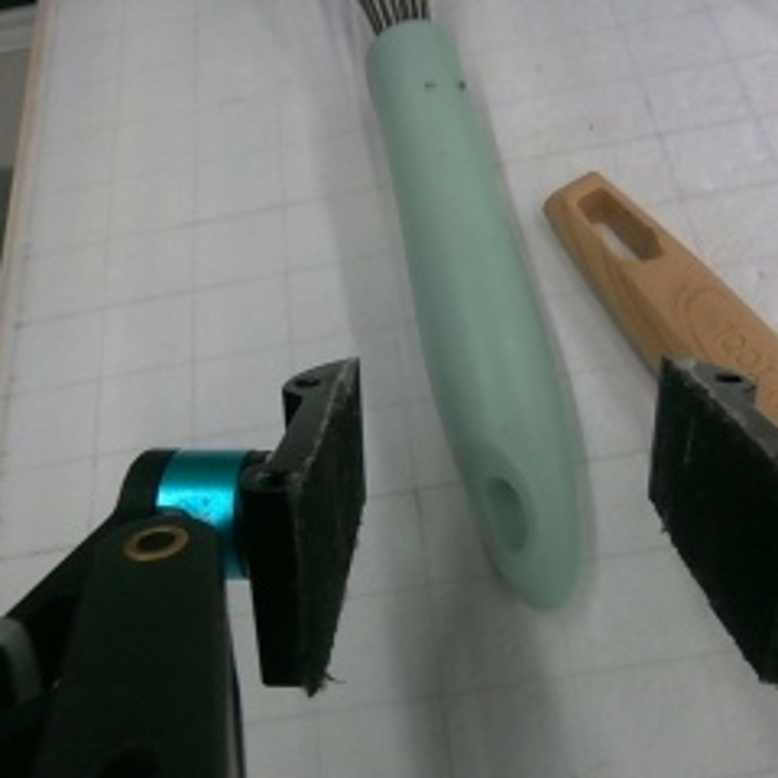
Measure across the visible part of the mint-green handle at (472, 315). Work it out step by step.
Real size ≈ 2.2 cm
Opposite edges: (423, 331), (532, 297)
Apparent size = √((532 − 423)² + (331 − 297)²) = 114 px
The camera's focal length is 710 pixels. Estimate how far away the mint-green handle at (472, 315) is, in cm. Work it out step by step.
Depth = focal length × real size / apparent size = 710 × 2.2 / 114 = 13.7 cm
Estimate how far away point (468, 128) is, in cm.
15.0
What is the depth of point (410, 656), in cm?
13.2
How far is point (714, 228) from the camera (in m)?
0.16
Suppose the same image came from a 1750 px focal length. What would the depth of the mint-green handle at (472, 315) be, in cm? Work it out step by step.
Depth = focal length × real size / apparent size = 1750 × 2.2 / 114 = 33.8 cm
